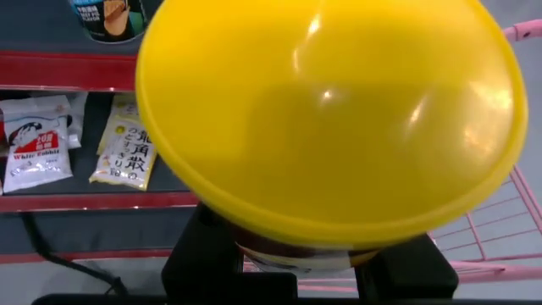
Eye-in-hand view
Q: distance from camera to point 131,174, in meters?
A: 0.651m.
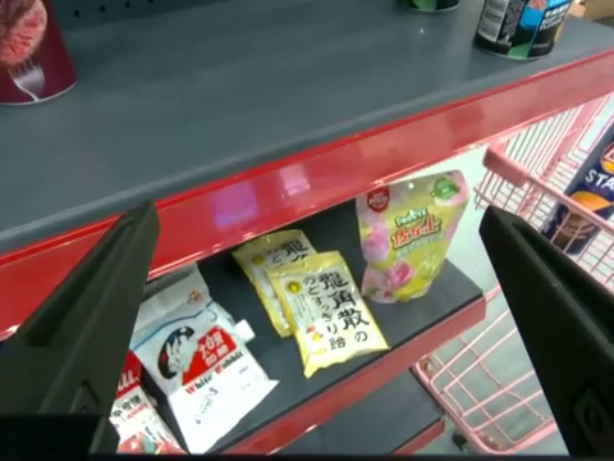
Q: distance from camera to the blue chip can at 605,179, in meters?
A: 0.571m.
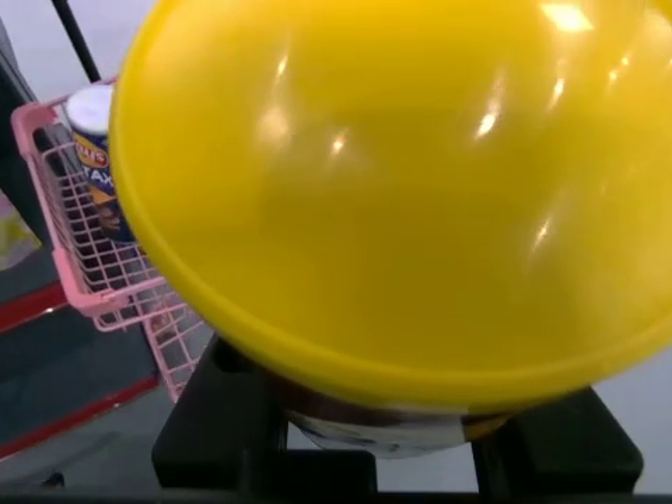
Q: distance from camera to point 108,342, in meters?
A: 1.051m.
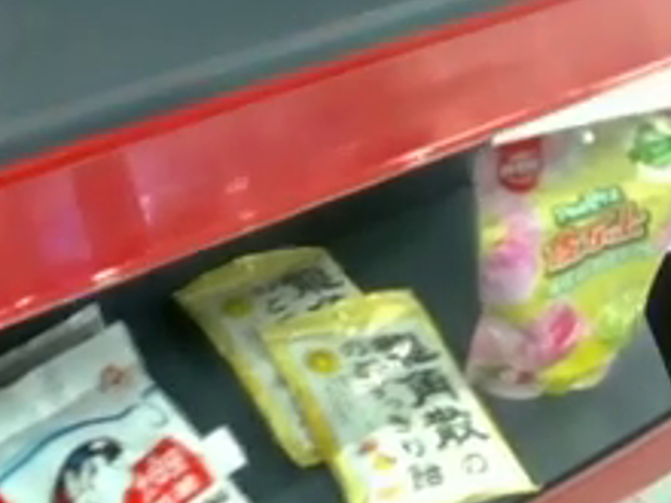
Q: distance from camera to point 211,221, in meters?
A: 0.286m.
